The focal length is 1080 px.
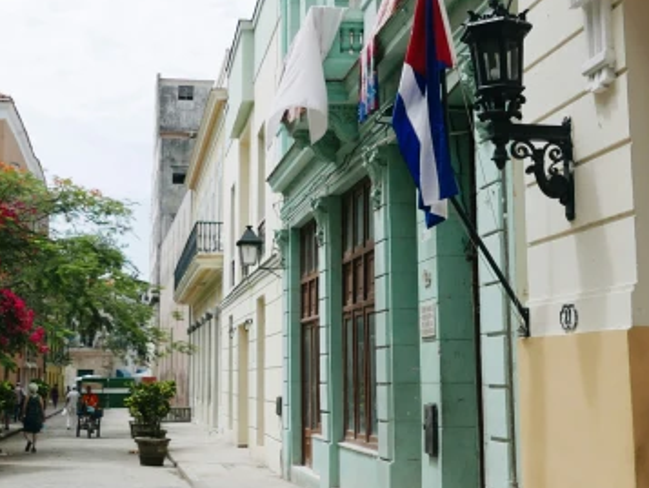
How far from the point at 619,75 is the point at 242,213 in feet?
61.5

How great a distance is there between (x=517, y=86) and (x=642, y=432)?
1.91m

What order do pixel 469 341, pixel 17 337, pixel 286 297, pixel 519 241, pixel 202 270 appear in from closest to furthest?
pixel 519 241 → pixel 469 341 → pixel 286 297 → pixel 17 337 → pixel 202 270

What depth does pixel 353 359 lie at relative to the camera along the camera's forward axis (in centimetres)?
1264

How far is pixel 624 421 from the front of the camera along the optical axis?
5613mm

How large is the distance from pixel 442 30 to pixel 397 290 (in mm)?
3672

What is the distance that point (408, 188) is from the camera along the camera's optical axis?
10628mm

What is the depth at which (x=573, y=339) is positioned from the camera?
20.2 ft

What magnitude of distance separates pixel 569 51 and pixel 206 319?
90.9 feet

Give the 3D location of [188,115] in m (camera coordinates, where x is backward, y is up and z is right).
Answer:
(-67.13, 8.04, -8.54)

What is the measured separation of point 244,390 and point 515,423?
16.9 meters

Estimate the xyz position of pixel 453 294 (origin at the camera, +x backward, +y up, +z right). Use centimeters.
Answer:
(-926, -41, 107)

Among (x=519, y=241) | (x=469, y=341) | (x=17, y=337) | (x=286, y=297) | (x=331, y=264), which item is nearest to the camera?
(x=519, y=241)

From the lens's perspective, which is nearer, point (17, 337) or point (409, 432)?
point (409, 432)

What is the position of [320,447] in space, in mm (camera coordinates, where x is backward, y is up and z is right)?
(-13602, -2508, -60)

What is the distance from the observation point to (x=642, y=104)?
572 cm

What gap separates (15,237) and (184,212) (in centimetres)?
2053

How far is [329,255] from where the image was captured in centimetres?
1333

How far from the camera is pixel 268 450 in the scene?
1843 cm

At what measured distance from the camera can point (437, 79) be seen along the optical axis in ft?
24.2

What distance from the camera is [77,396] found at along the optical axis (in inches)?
1308

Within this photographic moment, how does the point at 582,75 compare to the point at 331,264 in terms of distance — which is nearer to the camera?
the point at 582,75

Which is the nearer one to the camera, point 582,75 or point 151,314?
point 582,75
